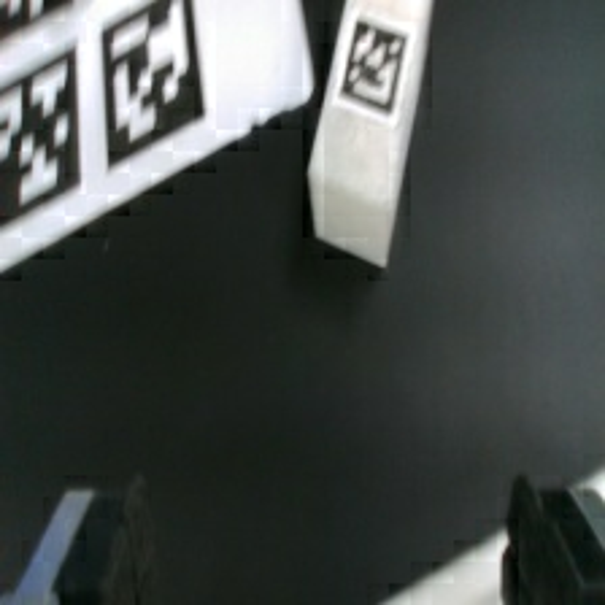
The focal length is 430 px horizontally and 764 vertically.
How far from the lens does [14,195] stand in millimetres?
204

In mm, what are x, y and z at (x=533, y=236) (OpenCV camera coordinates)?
(89, -14, 168)

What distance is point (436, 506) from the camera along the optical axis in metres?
0.153

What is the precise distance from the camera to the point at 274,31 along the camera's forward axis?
20.2cm

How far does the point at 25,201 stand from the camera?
0.663 ft

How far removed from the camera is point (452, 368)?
162 millimetres

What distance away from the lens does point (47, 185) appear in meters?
0.202

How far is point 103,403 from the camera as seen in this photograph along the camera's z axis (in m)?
0.177

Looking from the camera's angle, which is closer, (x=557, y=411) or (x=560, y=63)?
(x=557, y=411)

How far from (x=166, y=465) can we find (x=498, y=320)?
13.3 centimetres

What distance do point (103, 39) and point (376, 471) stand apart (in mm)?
177

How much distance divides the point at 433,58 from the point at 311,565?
0.430 feet

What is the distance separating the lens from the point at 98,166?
0.658ft

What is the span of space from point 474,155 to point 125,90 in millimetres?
161

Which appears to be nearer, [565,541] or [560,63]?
[565,541]

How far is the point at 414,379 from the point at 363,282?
30mm

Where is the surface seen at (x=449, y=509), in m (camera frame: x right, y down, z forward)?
(0.051, 0.042, 0.152)

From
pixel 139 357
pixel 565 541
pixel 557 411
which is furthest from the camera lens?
pixel 139 357

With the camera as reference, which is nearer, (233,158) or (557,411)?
(557,411)

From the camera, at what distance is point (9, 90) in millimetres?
217

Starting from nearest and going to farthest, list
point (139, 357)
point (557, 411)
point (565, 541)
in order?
1. point (565, 541)
2. point (557, 411)
3. point (139, 357)

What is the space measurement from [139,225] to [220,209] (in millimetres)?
37

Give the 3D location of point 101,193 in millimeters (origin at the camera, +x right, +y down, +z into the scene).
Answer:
(-95, -27, 197)
